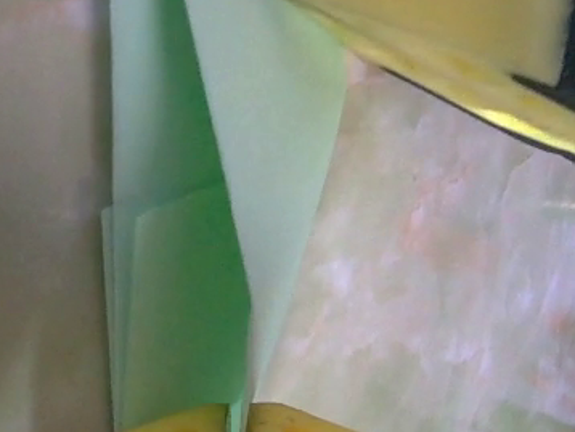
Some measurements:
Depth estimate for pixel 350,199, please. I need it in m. 0.122 meters
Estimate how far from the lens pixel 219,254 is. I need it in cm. 9.1 centimeters
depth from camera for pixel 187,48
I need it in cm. 8.0 centimeters
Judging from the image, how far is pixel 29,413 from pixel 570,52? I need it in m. 0.074 meters
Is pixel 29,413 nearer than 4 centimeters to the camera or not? No
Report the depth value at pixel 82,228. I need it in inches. 2.9 inches
